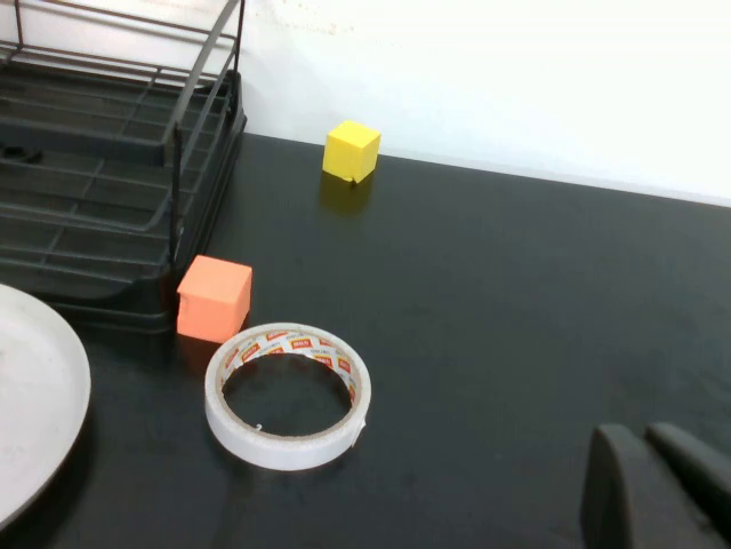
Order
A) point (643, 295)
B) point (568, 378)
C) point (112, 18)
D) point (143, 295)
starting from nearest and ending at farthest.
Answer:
1. point (143, 295)
2. point (568, 378)
3. point (643, 295)
4. point (112, 18)

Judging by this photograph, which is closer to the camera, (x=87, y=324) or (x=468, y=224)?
(x=87, y=324)

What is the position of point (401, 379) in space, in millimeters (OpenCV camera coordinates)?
(24, 57, 438)

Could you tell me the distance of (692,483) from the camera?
9.5 cm

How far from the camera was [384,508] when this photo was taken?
0.367 meters

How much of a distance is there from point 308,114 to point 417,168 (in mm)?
116

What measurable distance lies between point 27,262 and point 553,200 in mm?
439

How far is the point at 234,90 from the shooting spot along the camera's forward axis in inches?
24.17

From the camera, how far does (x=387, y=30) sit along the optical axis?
60.4cm

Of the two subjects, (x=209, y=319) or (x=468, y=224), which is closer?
(x=209, y=319)

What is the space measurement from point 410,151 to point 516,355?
276 mm

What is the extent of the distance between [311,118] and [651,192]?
1.139 feet

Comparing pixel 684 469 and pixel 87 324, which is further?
pixel 87 324

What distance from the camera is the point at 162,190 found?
53.4 cm

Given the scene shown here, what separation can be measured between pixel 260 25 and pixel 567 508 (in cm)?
45.9

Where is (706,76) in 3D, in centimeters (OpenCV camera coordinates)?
(30.6, -19.0, 62.4)

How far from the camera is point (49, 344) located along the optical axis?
0.389 m

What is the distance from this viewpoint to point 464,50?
614mm

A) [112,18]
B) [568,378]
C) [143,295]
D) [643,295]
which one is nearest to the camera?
[143,295]

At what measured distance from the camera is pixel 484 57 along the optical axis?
0.617 m

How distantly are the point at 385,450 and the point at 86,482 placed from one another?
0.517ft

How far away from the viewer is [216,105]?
63.5 cm

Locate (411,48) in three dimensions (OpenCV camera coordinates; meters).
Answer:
(0.043, -0.212, 0.614)
